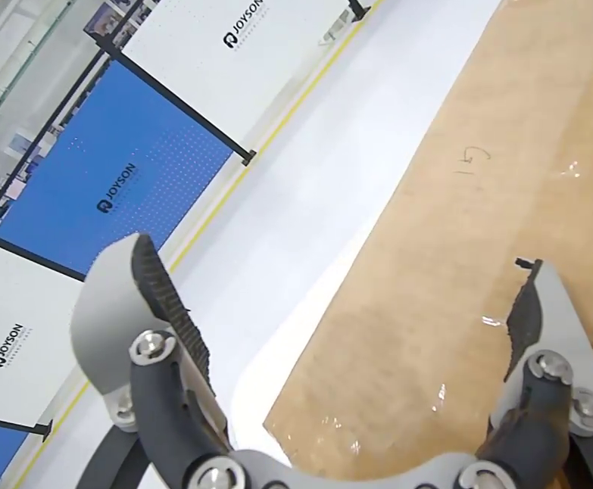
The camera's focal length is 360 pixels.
Between the spot at x=449, y=111 and the spot at x=266, y=192, the one that lies farther from the camera is the spot at x=266, y=192.
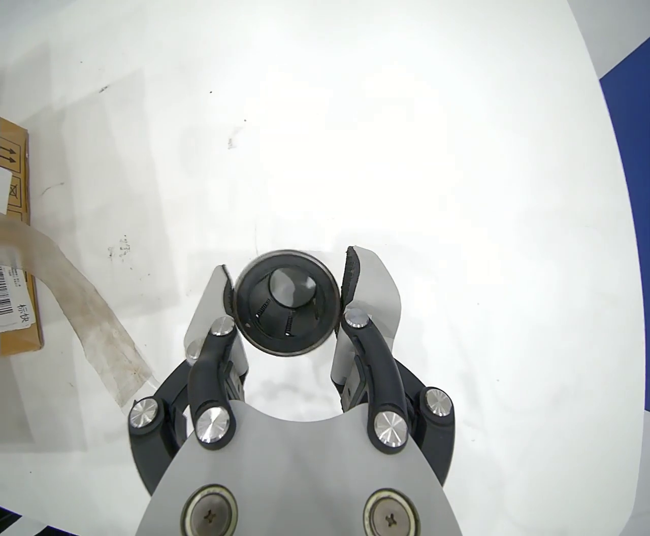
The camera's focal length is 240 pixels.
Between the spot at x=536, y=394 and the spot at x=138, y=498, the one that lies farther from the camera is the spot at x=138, y=498.
